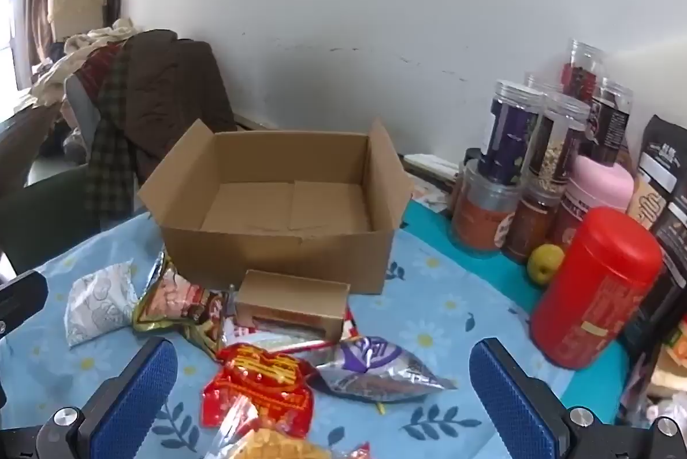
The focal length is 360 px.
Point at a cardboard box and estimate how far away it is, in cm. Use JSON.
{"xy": [294, 300], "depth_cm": 31.2}
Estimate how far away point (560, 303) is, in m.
0.29
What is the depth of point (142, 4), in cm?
165.6
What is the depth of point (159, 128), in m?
0.84
